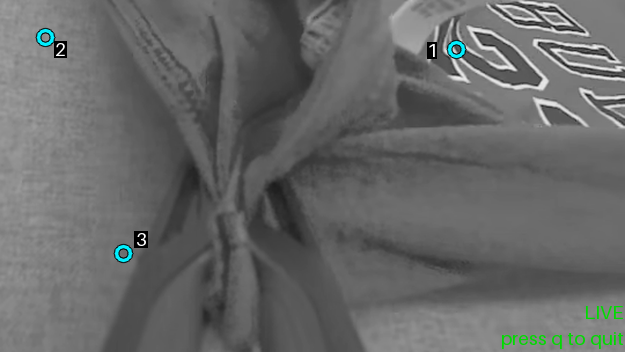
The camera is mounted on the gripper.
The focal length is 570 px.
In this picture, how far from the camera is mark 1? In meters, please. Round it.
0.24 meters
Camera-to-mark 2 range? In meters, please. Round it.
0.16 meters
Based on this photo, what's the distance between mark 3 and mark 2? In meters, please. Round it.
0.07 meters
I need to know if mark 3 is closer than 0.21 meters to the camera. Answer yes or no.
Yes
